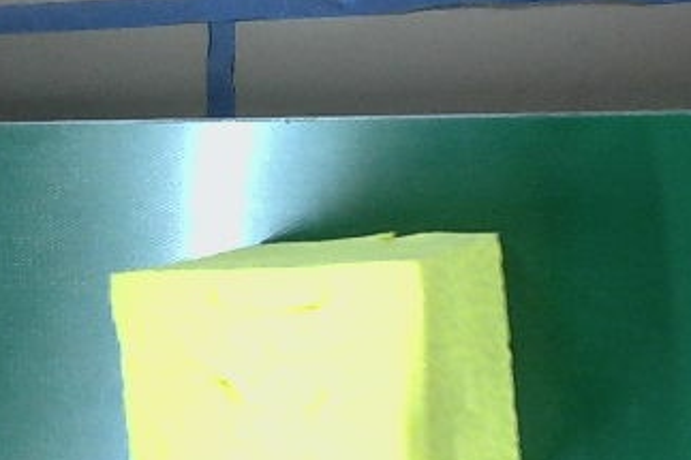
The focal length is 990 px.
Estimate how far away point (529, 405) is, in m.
0.222
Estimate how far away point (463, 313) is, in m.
0.192
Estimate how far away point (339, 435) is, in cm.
17.5
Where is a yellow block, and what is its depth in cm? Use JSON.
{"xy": [321, 386], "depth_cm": 17.5}
